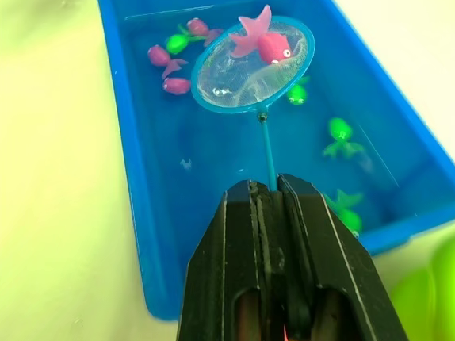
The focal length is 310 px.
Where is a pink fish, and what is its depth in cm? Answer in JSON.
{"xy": [264, 42], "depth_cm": 18.8}
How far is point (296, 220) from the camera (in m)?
0.067
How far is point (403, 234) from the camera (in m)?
0.164
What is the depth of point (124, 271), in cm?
20.2
